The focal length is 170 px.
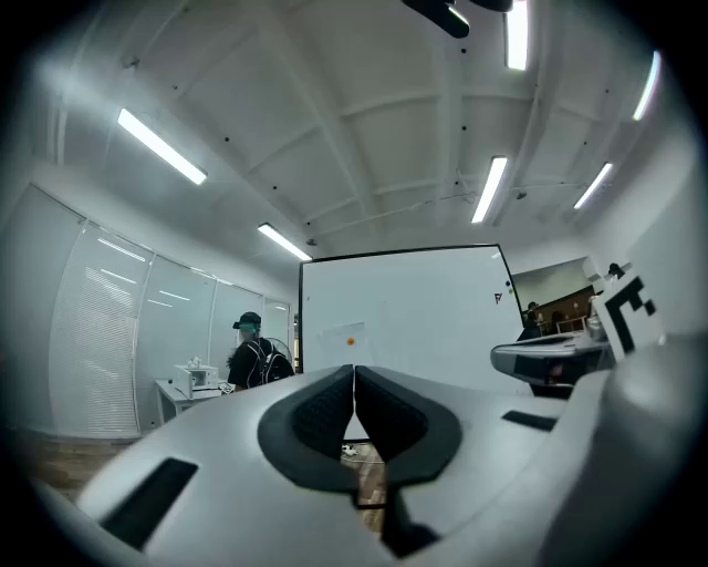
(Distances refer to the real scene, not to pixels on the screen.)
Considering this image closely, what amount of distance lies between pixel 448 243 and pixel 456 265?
12.386ft

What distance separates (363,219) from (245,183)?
232.0cm

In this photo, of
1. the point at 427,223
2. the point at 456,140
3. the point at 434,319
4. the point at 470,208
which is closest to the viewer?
the point at 434,319

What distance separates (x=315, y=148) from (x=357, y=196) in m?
1.112

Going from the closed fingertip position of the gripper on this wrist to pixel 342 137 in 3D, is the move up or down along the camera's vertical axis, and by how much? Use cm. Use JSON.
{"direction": "up", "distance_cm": 211.9}

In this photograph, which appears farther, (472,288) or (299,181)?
(299,181)

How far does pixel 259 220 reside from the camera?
2997 millimetres

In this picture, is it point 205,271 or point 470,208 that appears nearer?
point 205,271

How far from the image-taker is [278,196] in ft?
9.149

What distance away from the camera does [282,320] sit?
421.9 centimetres

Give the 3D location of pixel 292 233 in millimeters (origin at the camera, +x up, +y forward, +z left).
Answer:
(1115, 3492, 1365)

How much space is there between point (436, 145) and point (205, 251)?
14.521ft

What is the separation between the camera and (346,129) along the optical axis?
184.2 centimetres

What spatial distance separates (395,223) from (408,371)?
12.401 ft

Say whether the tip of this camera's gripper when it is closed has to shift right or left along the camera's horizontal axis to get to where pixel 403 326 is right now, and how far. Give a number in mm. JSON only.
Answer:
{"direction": "right", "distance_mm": 220}

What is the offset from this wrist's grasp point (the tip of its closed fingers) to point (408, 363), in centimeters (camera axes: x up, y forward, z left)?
(-30.7, 57.7, -23.6)

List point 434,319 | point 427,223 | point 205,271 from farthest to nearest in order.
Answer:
point 427,223
point 205,271
point 434,319

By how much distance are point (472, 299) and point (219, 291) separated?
370.4 centimetres

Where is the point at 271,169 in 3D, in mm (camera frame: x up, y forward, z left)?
(1864, 2269, 1356)

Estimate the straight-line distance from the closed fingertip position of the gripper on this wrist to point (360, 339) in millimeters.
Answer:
668

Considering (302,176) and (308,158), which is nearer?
(308,158)

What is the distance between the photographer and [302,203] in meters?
3.080

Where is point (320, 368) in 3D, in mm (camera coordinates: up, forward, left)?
(-394, 717, 157)

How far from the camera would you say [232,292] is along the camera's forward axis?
2.958 m

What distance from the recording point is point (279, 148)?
1.934 m

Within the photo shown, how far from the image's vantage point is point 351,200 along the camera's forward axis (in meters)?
3.098

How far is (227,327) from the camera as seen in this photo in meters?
2.718
